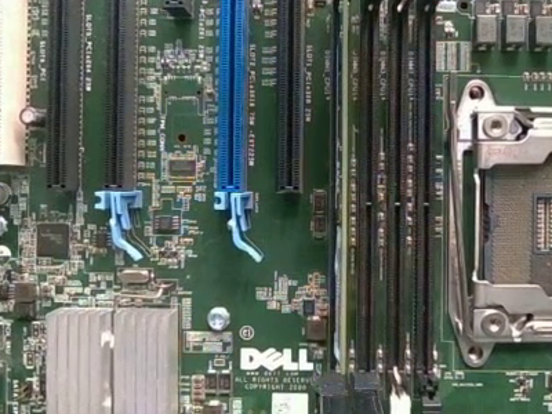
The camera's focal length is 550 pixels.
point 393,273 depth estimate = 19.3 cm
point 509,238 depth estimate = 18.8 cm
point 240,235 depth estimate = 19.1 cm
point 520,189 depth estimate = 18.7 cm
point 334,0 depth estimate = 19.0 cm
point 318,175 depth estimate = 19.7 cm
